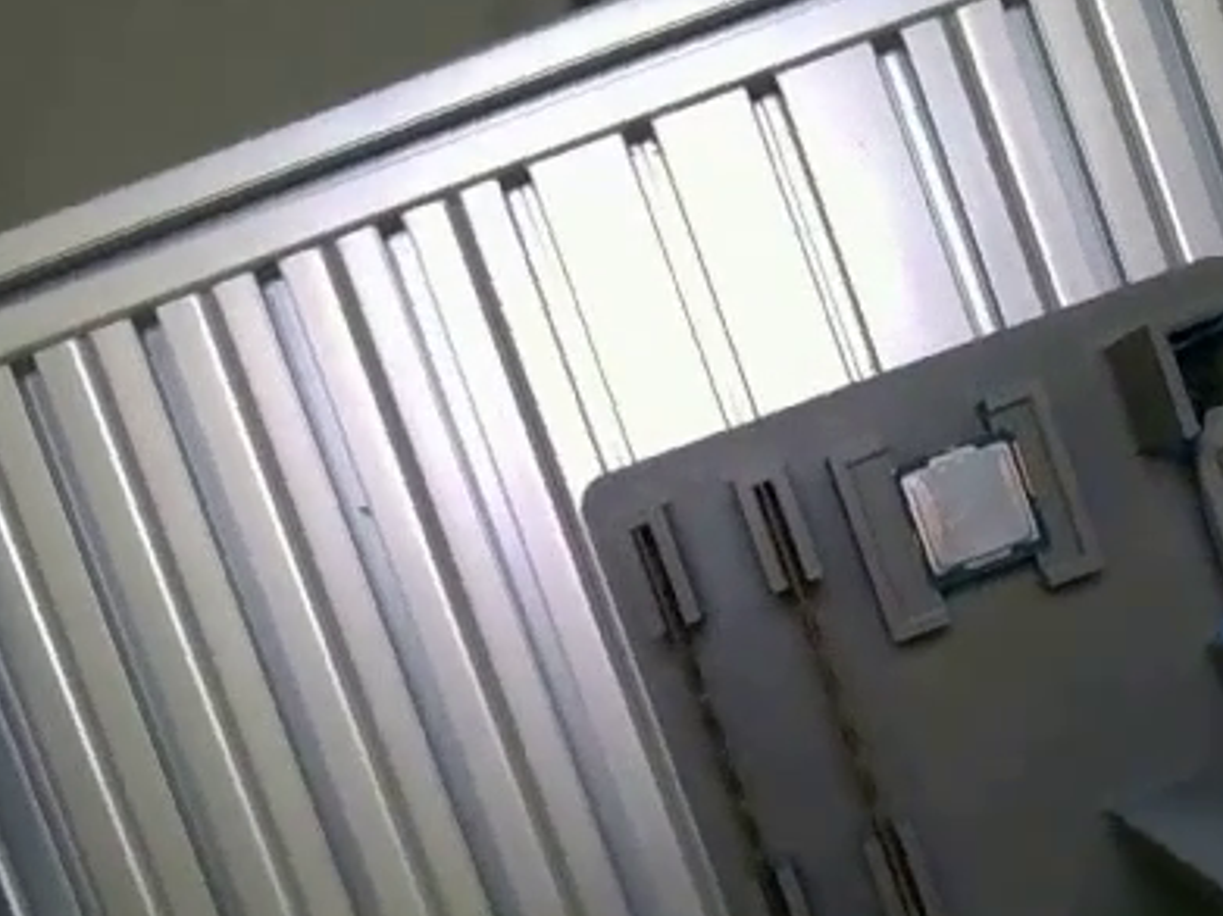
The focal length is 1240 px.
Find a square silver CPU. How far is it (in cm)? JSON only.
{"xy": [974, 508], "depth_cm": 35.1}
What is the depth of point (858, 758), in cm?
36.3
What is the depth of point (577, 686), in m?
0.372
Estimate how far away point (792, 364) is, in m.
0.368
